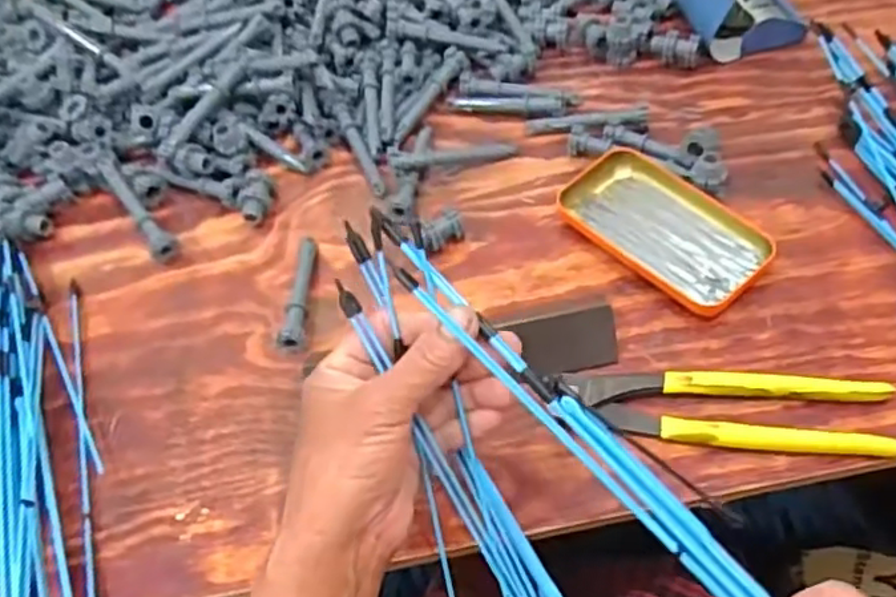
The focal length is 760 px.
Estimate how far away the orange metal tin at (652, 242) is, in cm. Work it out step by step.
Edge pixels: (583, 169), (749, 286)
Real size ≈ 13.7 cm
Apparent size = √((749 - 583)² + (286 - 169)²) = 203 px
Distance = focal length · real size / apparent size = 760 · 13.7 / 203 = 51.3 cm
